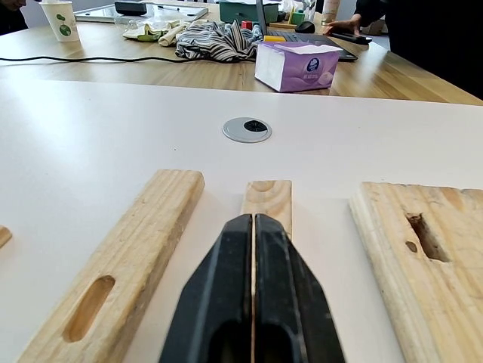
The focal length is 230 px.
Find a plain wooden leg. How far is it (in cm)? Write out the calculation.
Pixel: (269, 198)
Opposite edges: (241, 209), (291, 209)
Apparent span = 291 - 241 = 50 px
Actual span ~ 3.1 cm
Depth = focal length * actual span / apparent span = 230 * 3.1 / 50 = 14.3 cm
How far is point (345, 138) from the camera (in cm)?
28.2
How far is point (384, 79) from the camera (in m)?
0.528
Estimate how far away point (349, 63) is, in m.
0.604
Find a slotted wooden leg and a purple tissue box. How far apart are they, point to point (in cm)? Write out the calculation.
Slotted wooden leg: at (129, 279), depth ~ 11.8 cm
Purple tissue box: at (298, 66), depth ~ 40.4 cm
Difference in the image plane ~ 31.2 cm
Depth difference = 40.4 - 11.8 = 28.6 cm
Straight-line distance = sqrt(difference in the image plane**2 + depth difference**2) = sqrt(31.2**2 + 28.6**2) = 42.3 cm
